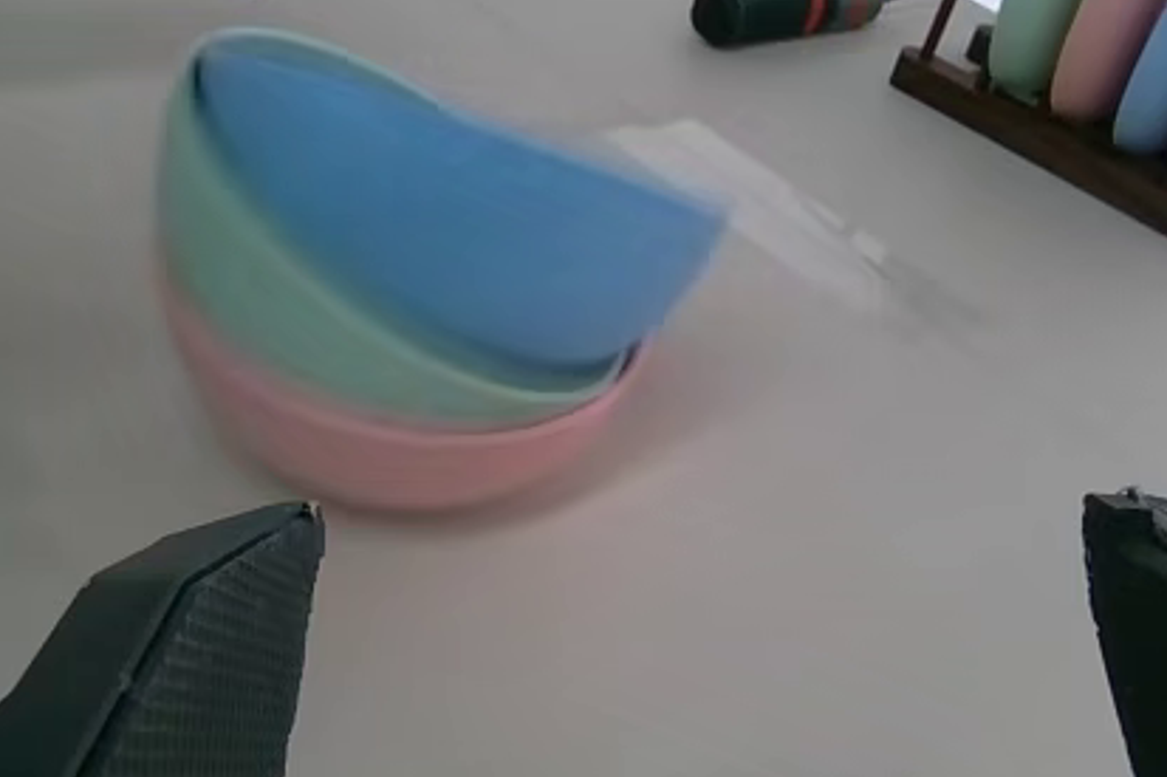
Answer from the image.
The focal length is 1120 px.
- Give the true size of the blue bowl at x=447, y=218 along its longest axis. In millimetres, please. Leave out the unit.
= 119
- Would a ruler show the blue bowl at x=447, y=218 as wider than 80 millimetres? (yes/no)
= no
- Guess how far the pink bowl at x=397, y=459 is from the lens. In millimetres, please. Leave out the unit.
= 279
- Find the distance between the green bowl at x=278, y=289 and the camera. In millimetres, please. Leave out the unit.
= 253
